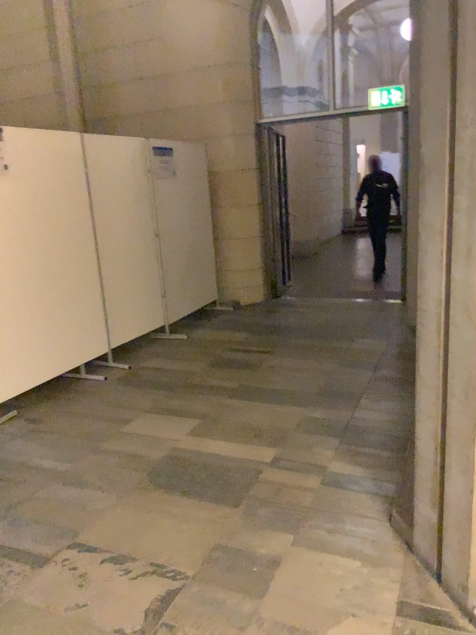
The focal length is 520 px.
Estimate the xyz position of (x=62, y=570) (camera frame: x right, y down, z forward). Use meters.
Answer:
(-0.70, 1.03, 2.08)

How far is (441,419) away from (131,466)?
1.71 m

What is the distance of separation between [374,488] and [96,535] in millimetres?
1289

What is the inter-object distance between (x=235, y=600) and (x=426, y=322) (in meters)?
1.19

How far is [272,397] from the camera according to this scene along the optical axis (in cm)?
363

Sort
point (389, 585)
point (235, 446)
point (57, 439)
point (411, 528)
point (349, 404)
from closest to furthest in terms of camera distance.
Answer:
1. point (389, 585)
2. point (411, 528)
3. point (235, 446)
4. point (57, 439)
5. point (349, 404)

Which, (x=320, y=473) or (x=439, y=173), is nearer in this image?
(x=439, y=173)

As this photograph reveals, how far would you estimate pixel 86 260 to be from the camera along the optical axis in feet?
14.0

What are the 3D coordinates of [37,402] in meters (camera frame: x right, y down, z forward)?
(-1.44, 0.66, 3.75)

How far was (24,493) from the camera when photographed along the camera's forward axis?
2619 mm

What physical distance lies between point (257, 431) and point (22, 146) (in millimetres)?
2503

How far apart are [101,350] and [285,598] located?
304cm

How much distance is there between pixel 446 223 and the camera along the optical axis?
1.62 m

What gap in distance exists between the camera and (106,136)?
4.54 metres

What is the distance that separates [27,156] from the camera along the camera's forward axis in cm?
364

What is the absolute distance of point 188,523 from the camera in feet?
7.61

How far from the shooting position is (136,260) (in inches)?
196

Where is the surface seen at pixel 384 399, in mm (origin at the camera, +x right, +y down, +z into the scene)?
(974, 587, 3449)

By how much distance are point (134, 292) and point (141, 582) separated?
3250mm

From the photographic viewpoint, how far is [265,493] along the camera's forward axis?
2.51 meters

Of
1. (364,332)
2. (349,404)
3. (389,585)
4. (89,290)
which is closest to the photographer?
(389,585)

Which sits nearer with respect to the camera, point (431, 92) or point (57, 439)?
point (431, 92)

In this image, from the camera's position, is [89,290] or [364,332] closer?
[89,290]
